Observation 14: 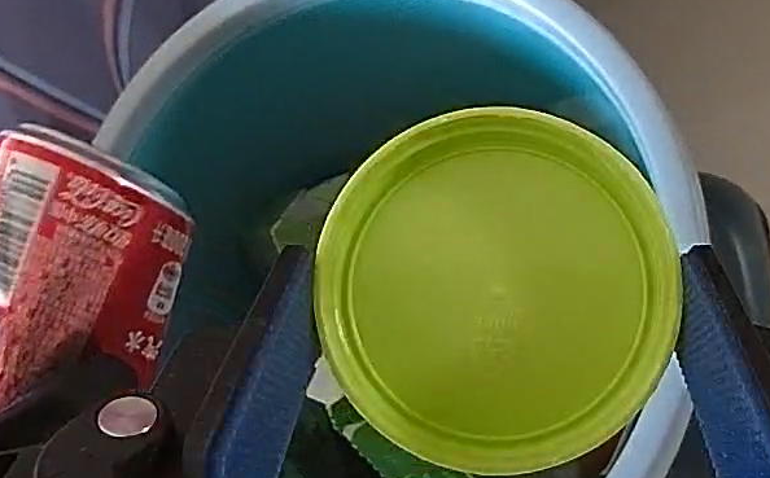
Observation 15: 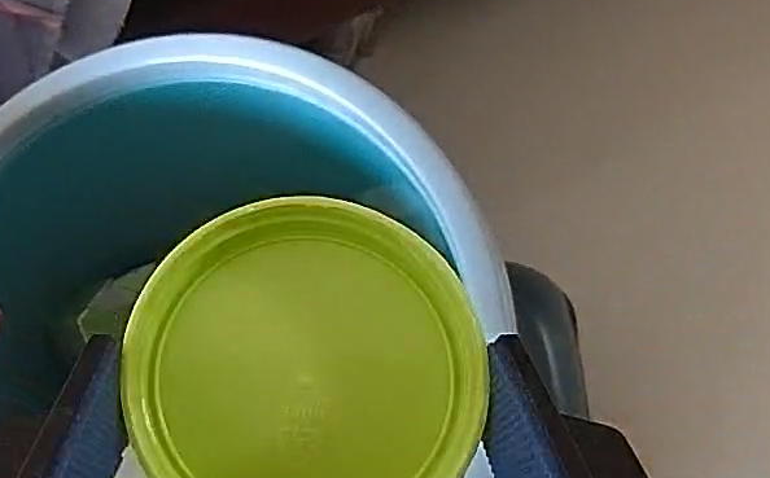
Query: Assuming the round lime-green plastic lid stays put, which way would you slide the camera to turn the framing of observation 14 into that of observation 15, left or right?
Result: right
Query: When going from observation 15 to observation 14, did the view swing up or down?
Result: down
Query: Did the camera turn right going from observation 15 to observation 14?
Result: no
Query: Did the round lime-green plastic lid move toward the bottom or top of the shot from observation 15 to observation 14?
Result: top
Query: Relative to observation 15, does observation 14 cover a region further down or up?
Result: down
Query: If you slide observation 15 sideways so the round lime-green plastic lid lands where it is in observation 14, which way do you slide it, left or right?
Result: right
